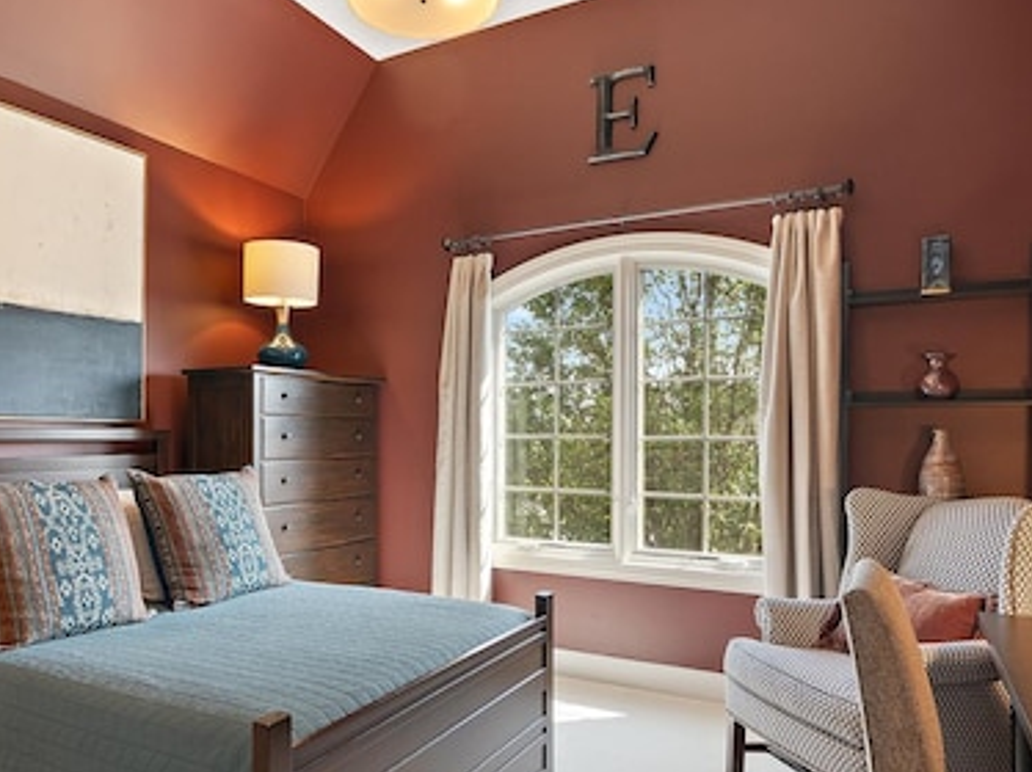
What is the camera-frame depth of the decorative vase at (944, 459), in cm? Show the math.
Opposite edges: (941, 427), (940, 500)
Actual size across the line of sight ≈ 30.3 cm
Size in the image = √((941 - 940)² + (500 - 427)²) = 73 px
Focal length ≈ 820 px
Distance = focal length · actual size / size in the image = 820 · 30.3 / 73 = 340.4 cm
